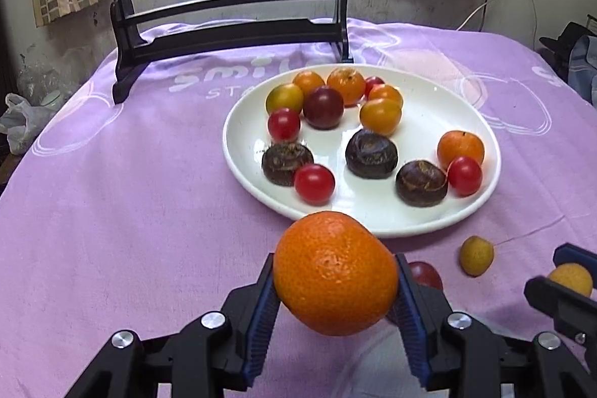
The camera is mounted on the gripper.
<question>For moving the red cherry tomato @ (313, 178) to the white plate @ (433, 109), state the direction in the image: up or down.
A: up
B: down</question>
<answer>A</answer>
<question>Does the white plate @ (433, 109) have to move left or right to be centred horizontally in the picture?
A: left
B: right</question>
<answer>A</answer>
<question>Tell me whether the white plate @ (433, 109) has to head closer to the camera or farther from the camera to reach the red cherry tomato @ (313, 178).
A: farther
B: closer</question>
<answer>B</answer>
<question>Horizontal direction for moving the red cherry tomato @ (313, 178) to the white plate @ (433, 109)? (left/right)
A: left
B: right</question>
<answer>B</answer>
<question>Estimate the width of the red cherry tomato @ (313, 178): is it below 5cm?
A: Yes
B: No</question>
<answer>A</answer>
